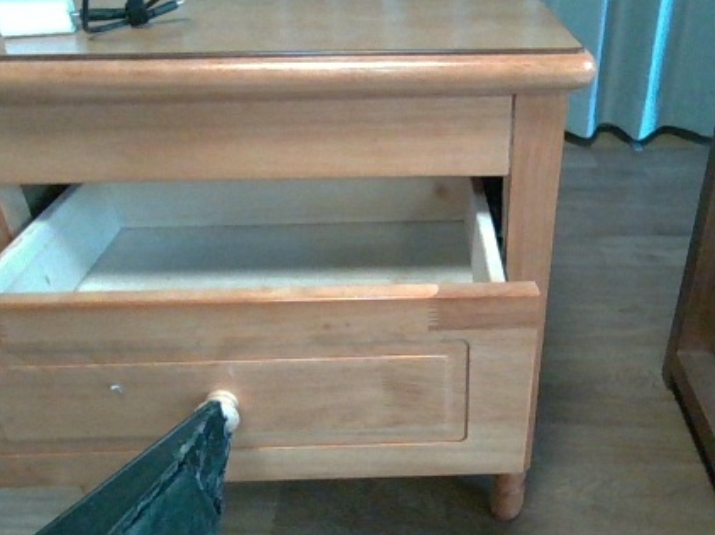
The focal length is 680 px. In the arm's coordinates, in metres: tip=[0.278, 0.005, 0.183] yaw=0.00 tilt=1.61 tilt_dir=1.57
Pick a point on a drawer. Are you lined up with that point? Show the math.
Drawer: at (351, 305)
Going straight down, the gripper lands: below the picture
Gap right in the picture ≈ -0.058 m
Gap up in the picture ≈ 0.237 m
Picture right, in the arm's axes = (cos(yaw), sin(yaw)) = (cos(0.00), sin(0.00)) = (1.000, 0.000)
Picture up, in the arm's axes = (-sin(yaw), cos(yaw)) = (0.000, 1.000)
Move = gap right * picture right + gap up * picture up = -0.058 * (1.000, 0.000) + 0.237 * (0.000, 1.000) = (-0.058, 0.237) m
New position = tip + move = (0.278, 0.005) + (-0.058, 0.237) = (0.220, 0.242) m
Distance to move = sqrt((-0.058)^2 + 0.237^2) = 0.244 m
Lined up (within 0.02 m)? 0.244 >= 0.02, so no
